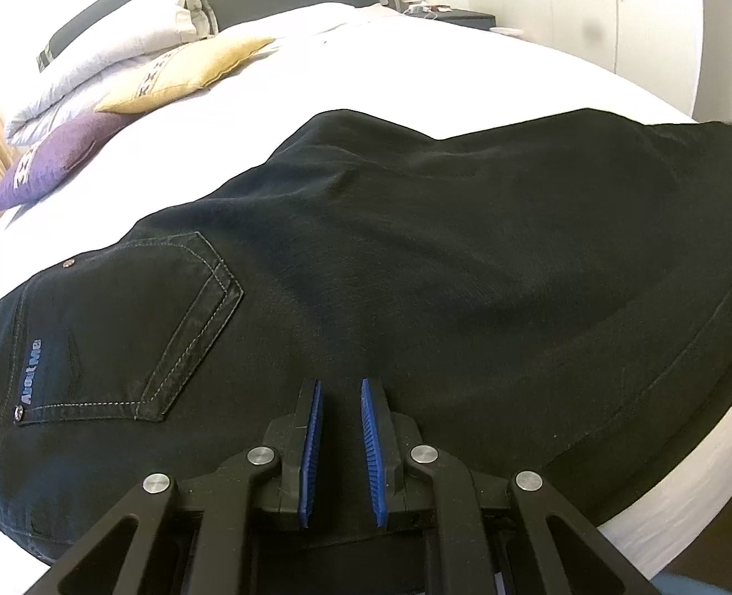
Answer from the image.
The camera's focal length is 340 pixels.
| the bed at (406, 67) z-depth | 572 mm |
| the spot at pixel (479, 369) range from camera | 126 mm |
| the pants at (406, 289) camera distance | 149 mm |
| depth of the spot at pixel (166, 94) | 673 mm |
| the spot at pixel (359, 345) camera distance | 137 mm |
| more remote of the spot at pixel (269, 311) and the spot at pixel (429, 454) | the spot at pixel (269, 311) |
| the spot at pixel (273, 351) z distance from camera | 139 mm |
| the spot at pixel (95, 428) z distance from camera | 121 mm |
